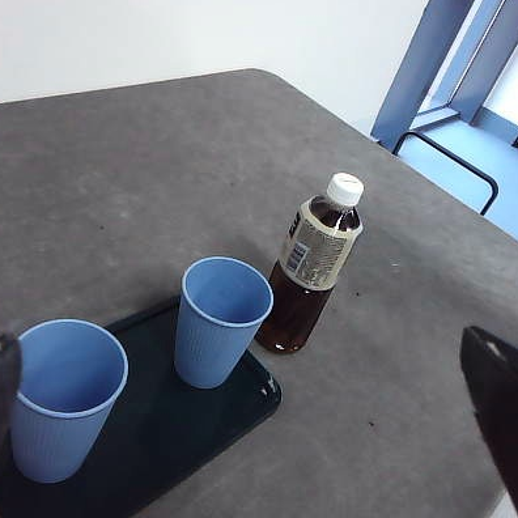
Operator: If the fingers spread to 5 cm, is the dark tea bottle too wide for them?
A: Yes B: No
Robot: A
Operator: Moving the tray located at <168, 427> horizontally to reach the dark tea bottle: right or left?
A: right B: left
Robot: A
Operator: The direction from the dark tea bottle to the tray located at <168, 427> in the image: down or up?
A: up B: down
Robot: B
